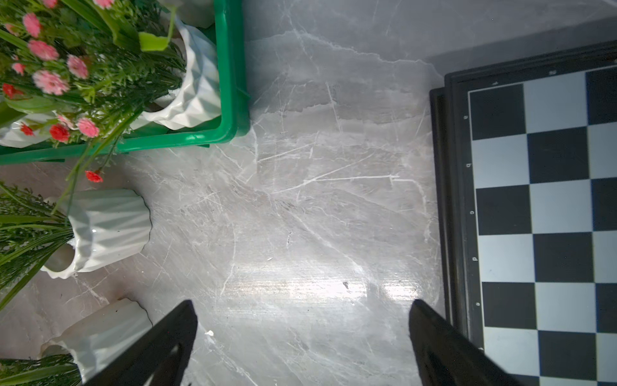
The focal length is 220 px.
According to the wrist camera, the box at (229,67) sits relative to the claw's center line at 0.092 m up.
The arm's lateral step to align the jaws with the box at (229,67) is 0.066 m left.
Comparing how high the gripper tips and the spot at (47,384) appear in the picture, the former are higher.
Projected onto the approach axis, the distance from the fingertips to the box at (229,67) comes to 0.153 m.
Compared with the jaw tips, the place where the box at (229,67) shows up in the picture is higher.
